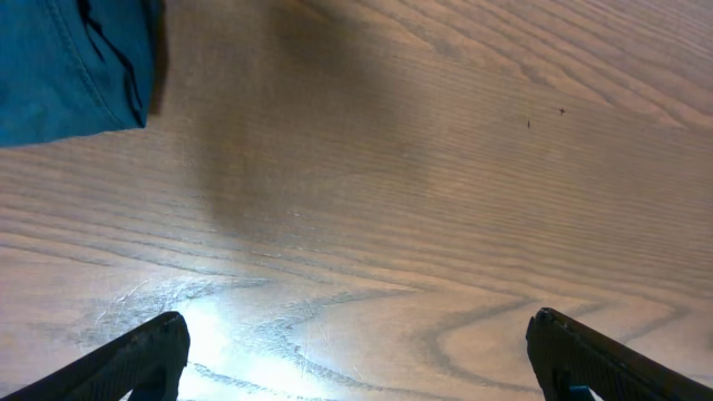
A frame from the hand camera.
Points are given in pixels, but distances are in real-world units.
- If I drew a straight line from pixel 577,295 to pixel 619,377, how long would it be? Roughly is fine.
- 30 centimetres
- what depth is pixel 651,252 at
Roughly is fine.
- 35 centimetres
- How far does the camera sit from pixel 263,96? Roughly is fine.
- 24 centimetres
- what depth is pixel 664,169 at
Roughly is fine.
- 35 centimetres
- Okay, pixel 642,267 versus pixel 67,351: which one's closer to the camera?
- pixel 67,351
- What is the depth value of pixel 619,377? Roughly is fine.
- 6 centimetres
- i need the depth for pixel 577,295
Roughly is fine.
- 32 centimetres
